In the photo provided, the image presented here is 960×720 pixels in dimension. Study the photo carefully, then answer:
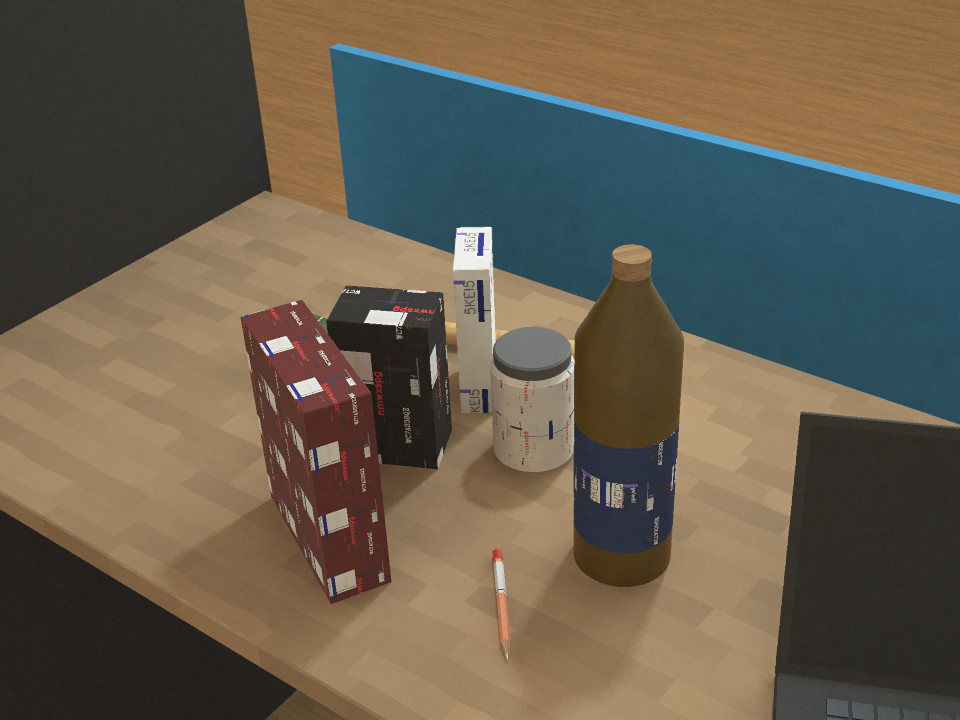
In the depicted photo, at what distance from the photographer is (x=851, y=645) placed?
99.5 cm

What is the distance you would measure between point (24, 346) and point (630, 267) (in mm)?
825

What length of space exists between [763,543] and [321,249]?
0.740 m

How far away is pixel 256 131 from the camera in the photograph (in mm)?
1734

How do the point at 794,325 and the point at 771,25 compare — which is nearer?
the point at 794,325

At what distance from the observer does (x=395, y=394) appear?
121.3cm

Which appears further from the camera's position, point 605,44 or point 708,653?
point 605,44

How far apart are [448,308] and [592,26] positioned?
12.283ft

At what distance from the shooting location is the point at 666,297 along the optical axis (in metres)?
1.672

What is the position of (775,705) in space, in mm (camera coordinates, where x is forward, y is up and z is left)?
(983, -269, -230)

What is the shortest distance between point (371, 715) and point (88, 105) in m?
0.849

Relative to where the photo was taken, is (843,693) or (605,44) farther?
(605,44)

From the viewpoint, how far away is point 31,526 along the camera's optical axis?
1.247m

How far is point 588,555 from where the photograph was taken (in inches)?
43.71

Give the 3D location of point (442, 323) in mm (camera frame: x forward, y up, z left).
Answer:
(1222, 35, 36)

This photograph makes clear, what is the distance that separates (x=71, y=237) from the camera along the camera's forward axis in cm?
153.5

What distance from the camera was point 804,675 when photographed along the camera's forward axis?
1.005 m

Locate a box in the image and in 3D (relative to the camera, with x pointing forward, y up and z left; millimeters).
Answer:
(474, 316), at (1263, 43, 6)
